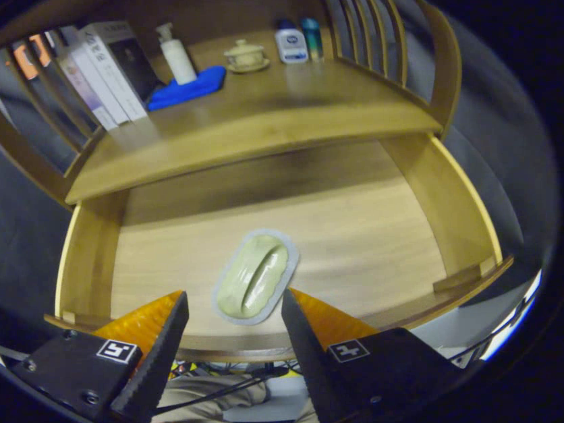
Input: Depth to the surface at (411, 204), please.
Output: 11.6 inches
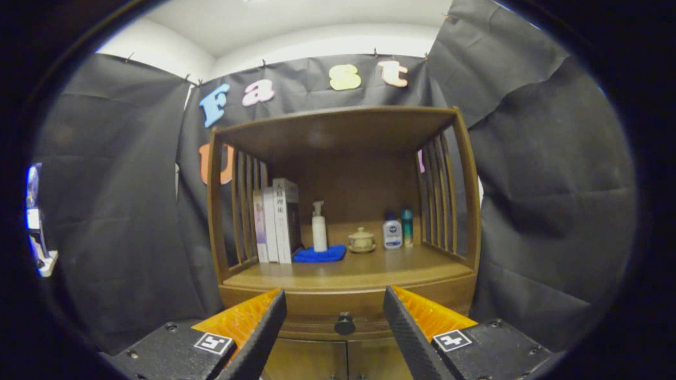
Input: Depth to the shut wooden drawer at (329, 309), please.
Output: 12.9 inches
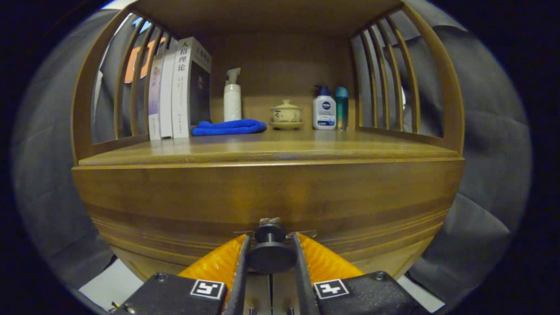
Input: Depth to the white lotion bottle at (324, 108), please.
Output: 17.6 inches
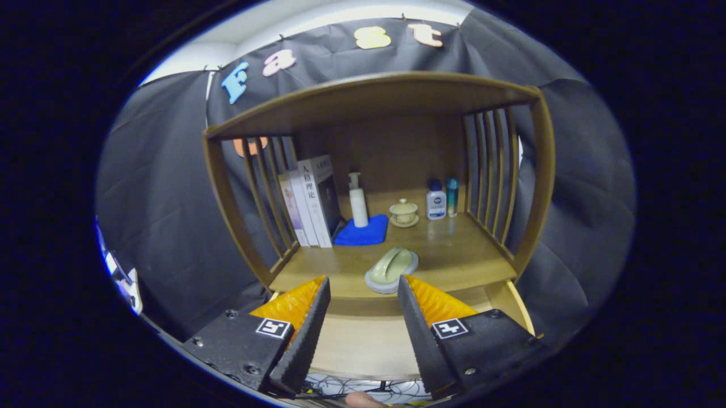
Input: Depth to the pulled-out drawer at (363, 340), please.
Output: 11.6 inches
